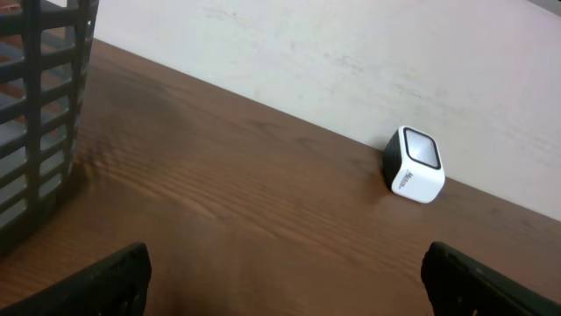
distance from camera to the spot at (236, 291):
25.5 centimetres
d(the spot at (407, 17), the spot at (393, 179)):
29.0 centimetres
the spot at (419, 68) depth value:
54.6 centimetres
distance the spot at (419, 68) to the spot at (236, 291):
51.5 centimetres
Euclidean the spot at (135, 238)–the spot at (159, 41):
44.3 centimetres
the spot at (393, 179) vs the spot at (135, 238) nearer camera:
The spot at (135, 238)
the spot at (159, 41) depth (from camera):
56.2 centimetres
